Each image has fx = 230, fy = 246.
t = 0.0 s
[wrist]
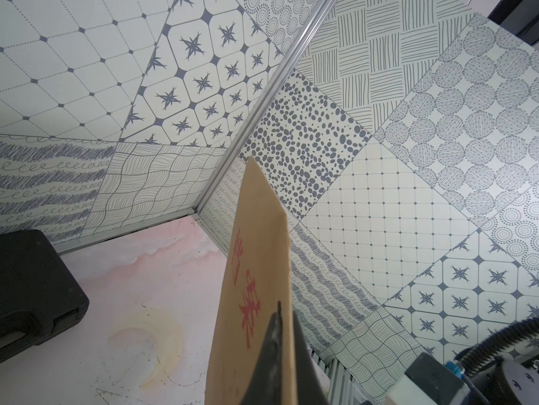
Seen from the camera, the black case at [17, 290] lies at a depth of 39cm.
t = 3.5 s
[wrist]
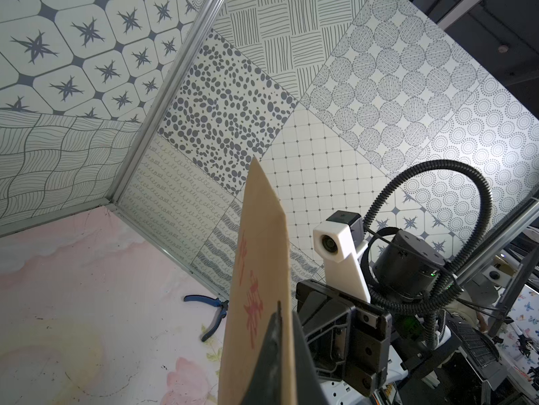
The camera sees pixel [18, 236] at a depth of 54cm.
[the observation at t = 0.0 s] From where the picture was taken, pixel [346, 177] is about 68cm away.
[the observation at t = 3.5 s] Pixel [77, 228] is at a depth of 64cm.
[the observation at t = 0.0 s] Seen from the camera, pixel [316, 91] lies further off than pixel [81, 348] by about 24cm.
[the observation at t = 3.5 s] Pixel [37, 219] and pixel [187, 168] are 38cm apart.
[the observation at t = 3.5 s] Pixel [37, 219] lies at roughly 61cm from the camera.
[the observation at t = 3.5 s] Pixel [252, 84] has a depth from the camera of 66cm.
